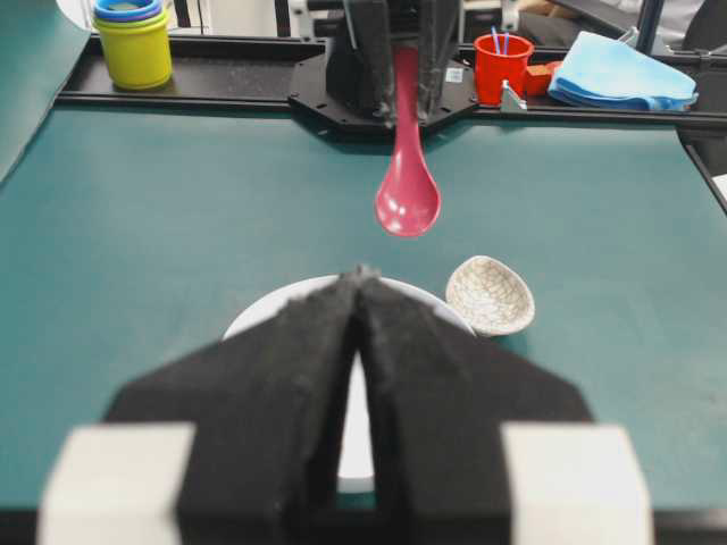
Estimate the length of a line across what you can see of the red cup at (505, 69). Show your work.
Physical span ≈ 5.7 cm
Opposite edges: (474, 69), (525, 69)
Span in the image = 525 − 474 = 51 px
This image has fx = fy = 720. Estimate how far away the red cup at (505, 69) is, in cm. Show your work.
Depth = focal length × physical span / span in the image = 720 × 5.7 / 51 = 80.5 cm
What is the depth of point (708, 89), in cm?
93.2
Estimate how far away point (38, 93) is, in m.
0.752
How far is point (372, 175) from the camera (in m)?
0.690
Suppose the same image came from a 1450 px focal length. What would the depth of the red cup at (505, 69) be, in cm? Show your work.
Depth = focal length × physical span / span in the image = 1450 × 5.7 / 51 = 162.1 cm
